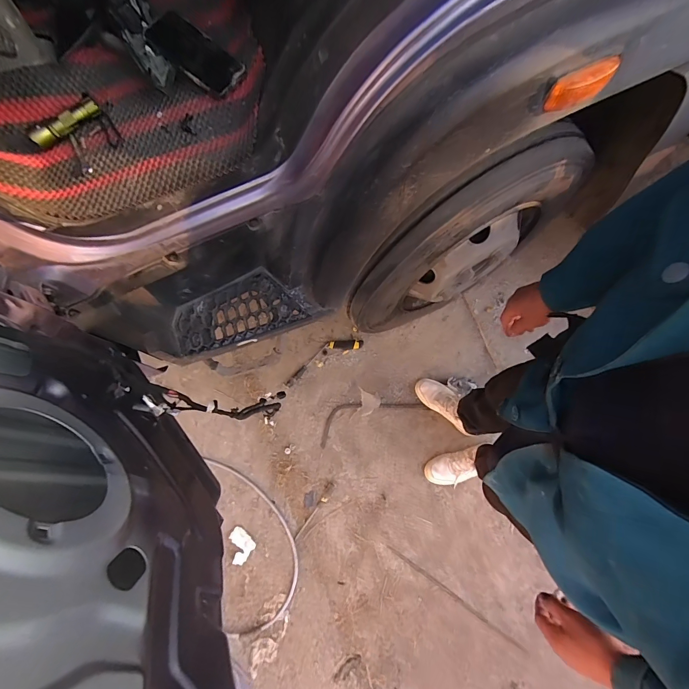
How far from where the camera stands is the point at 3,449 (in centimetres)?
40.1

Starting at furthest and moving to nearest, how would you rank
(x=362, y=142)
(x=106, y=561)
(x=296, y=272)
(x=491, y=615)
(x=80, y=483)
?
(x=491, y=615)
(x=296, y=272)
(x=362, y=142)
(x=80, y=483)
(x=106, y=561)

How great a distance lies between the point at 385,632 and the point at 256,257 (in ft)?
4.376

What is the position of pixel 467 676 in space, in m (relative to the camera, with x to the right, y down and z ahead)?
(0.417, 1.130, 1.193)

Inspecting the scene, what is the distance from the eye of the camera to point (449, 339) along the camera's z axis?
1.463 meters

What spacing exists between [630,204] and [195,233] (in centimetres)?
69.4

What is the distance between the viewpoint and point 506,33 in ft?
1.488

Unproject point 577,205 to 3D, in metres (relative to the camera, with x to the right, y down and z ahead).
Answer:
(0.761, -0.455, 1.146)

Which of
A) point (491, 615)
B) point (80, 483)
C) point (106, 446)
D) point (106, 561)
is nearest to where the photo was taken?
point (106, 561)

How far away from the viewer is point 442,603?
1.250m

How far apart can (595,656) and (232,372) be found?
98.2 cm

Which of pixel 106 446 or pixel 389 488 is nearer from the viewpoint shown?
pixel 106 446

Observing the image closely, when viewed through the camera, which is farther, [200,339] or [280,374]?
[280,374]

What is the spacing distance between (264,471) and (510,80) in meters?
1.347

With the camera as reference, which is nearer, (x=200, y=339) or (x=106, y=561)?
(x=106, y=561)

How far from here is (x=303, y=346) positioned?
151.3 centimetres

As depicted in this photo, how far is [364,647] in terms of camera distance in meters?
1.229

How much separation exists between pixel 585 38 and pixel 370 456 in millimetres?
1263

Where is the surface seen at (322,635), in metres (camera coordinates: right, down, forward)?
(-0.078, 1.016, 1.227)

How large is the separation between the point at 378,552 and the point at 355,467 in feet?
1.019

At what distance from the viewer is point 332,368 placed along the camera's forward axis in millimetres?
1472

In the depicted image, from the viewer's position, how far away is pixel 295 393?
4.758 feet

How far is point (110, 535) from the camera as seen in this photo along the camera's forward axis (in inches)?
12.03
